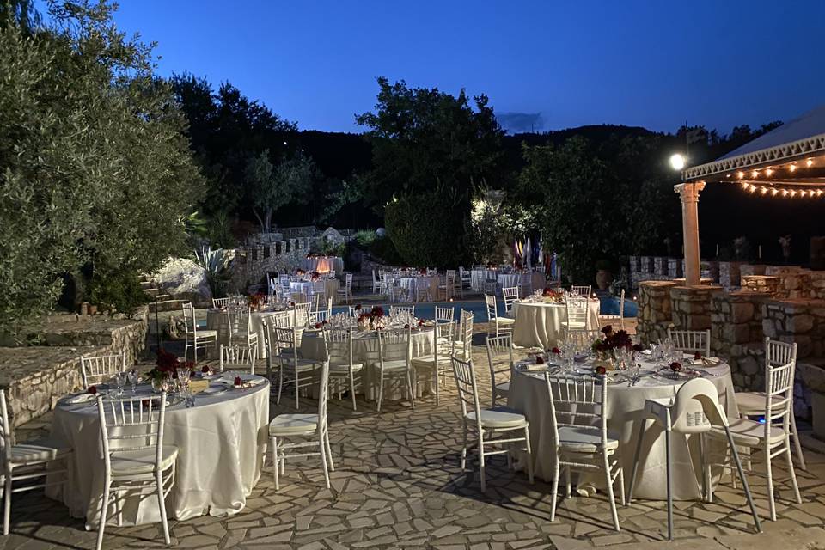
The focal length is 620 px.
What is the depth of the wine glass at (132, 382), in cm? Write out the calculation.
Opposite edges: (132, 368), (132, 393)
True span ≈ 20.0 cm
Span in the image = 393 - 368 = 25 px
Depth = focal length · true span / span in the image = 620 · 20.0 / 25 = 496.0 cm
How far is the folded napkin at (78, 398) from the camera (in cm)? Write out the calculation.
Opposite edges: (65, 399), (96, 398)
True span ≈ 23.3 cm
Span in the image = √((96 - 65)² + (399 - 398)²) = 31 px
Depth = focal length · true span / span in the image = 620 · 23.3 / 31 = 466.0 cm
